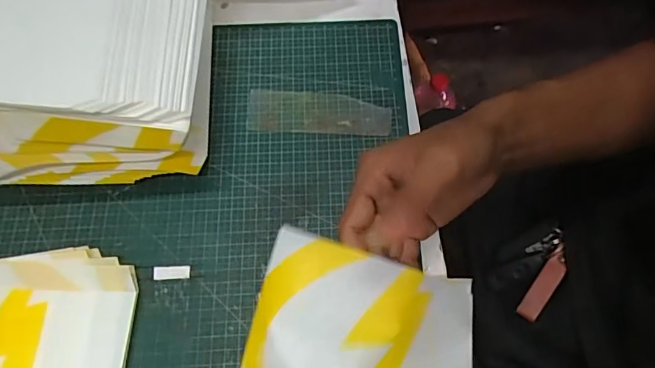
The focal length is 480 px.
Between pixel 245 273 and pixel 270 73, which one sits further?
pixel 270 73

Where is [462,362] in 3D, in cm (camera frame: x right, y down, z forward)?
(9.7, 12.8, 33.0)

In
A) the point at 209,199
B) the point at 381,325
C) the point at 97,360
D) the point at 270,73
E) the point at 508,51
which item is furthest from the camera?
the point at 508,51

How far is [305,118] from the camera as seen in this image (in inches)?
16.64

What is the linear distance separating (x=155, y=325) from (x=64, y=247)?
9.7cm

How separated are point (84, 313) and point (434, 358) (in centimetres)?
25.4

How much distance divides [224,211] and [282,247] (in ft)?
0.388

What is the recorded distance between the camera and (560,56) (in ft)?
3.965

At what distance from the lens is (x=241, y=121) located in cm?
42.6

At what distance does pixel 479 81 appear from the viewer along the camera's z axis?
1.211m

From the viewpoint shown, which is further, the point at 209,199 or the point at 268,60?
the point at 268,60

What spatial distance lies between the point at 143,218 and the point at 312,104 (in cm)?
17.0

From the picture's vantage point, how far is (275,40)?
46.1 centimetres

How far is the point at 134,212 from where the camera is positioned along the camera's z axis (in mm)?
394

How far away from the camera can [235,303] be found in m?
0.360

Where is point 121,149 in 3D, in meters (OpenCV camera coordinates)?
(-0.148, -0.024, 0.357)

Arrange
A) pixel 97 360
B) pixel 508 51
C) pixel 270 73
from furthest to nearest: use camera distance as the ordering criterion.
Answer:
pixel 508 51
pixel 270 73
pixel 97 360

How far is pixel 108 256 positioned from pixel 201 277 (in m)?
0.070

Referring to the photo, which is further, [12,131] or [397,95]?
[397,95]

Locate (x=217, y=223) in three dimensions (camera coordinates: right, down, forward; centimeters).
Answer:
(-8.7, 3.2, 38.8)

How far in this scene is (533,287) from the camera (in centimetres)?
45.0

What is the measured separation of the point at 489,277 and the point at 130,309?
0.343 metres

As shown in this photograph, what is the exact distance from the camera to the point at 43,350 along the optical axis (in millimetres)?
351
